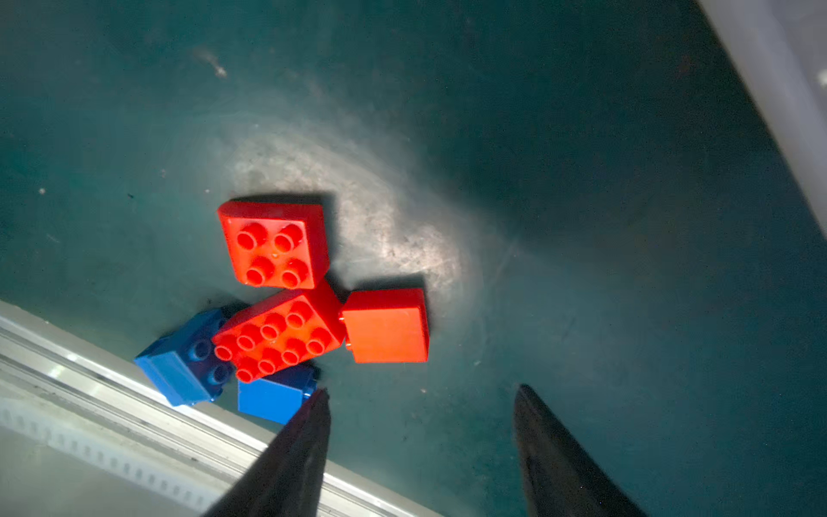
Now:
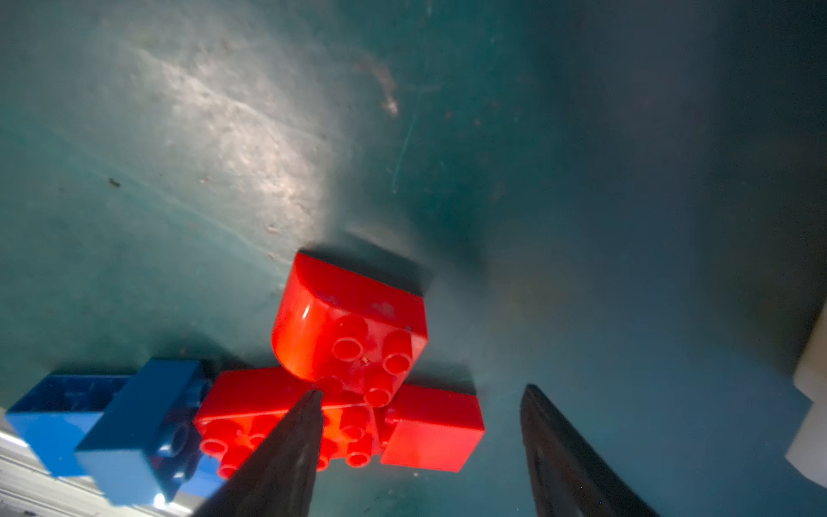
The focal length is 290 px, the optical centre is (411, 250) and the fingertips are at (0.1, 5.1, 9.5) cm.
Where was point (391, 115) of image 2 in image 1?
[224, 77]
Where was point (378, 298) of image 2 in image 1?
[273, 209]
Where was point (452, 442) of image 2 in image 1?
[400, 327]
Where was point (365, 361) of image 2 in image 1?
[278, 257]
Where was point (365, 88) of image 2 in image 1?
[201, 68]
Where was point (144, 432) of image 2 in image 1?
[178, 343]
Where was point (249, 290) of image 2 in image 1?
[217, 242]
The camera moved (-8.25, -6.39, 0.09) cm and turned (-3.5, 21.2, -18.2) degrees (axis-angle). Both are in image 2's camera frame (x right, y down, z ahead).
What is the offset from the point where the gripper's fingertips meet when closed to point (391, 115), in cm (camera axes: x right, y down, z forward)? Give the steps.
Match in image 1: (224, 77)
Lens distortion: small
With the camera's turn undone = (224, 77) rotated by (3.5, -21.2, 18.2) degrees = (108, -114)
Shift in x = 108 - 391 = -283 px
Pixels from centre = 108 - 411 = -303 px
Depth = (focal length * move right - pixels from centre * move ahead) / shift = (290 * (-8.25) - (-303) * 0.09) / (-283) = (-2392.5 - (-27.27)) / (-283) = -2365.23 / (-283) = 8.4 cm
Right of the camera: about -0.6 cm
Down from the camera: about -3.6 cm
From the fingertips = (right, down, depth) - fingertips = (-0.6, -3.6, 8.4) - (0.1, 5.1, 9.5) = (-0.7, -8.7, -1.1) cm
If I closed now, would that point be between the fingertips? no
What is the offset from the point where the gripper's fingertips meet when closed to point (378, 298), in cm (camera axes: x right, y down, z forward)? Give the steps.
Match in image 1: (273, 209)
Lens distortion: small
With the camera's turn undone = (273, 209) rotated by (3.5, -21.2, 18.2) degrees = (135, 101)
Shift in x = 135 - 378 = -243 px
Pixels from centre = 135 - 411 = -276 px
Depth = (focal length * move right - pixels from centre * move ahead) / shift = (290 * (-8.25) - (-276) * 0.09) / (-243) = (-2392.5 - (-24.84)) / (-243) = -2367.66 / (-243) = 9.7 cm
Right of the camera = (x - centre x) * depth / focal length = (378 - 411) * 9.7 / 290 = -1.1 cm
Down from the camera = (y - centre y) * depth / focal length = (298 - 250) * 9.7 / 290 = 1.6 cm
From the fingertips = (right, down, depth) - fingertips = (-1.1, 1.6, 9.7) - (0.1, 5.1, 9.5) = (-1.2, -3.5, 0.2) cm
If I closed now, would that point be between the fingertips? no
